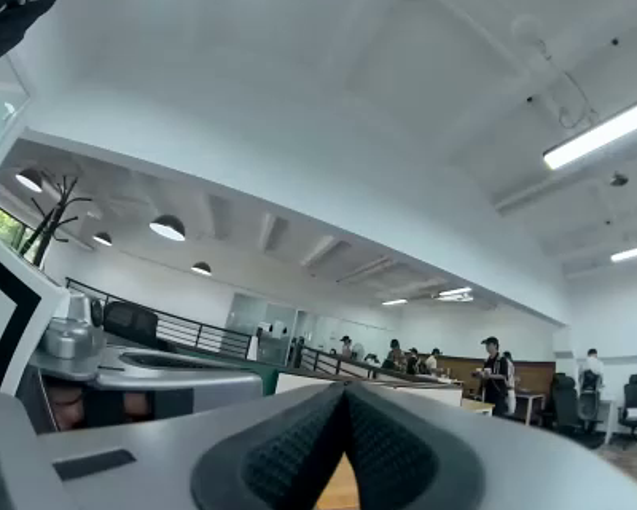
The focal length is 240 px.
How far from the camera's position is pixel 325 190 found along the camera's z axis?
77.13 inches

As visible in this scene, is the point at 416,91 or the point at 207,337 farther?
the point at 207,337

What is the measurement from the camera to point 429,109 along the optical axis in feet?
6.990

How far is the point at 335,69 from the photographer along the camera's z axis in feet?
6.857

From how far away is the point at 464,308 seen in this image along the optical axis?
5360 millimetres

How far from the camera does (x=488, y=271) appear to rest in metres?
2.445

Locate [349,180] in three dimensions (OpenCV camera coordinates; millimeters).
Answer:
(268, -660, 2074)

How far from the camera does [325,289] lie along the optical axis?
19.660 feet

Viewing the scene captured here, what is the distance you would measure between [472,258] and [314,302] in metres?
4.119

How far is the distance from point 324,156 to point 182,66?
166.5cm

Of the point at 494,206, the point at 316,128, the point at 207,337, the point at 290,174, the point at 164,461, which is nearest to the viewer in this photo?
the point at 164,461

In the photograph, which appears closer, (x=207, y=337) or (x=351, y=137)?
(x=351, y=137)

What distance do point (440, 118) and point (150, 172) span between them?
2746mm

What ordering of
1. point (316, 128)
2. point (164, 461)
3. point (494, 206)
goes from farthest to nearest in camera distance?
1. point (494, 206)
2. point (316, 128)
3. point (164, 461)

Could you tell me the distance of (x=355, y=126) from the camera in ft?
7.478

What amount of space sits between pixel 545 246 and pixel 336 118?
4.041 m

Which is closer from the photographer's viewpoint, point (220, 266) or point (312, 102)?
point (312, 102)

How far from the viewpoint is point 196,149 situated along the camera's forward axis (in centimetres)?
169.6

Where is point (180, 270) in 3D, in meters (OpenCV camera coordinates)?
(-3.303, 0.334, 5.416)

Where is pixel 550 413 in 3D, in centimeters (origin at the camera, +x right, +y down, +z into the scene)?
(414.6, 287.2, 265.2)

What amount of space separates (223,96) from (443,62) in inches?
77.45

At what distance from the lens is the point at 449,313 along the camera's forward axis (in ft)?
18.108

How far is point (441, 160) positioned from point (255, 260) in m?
4.537
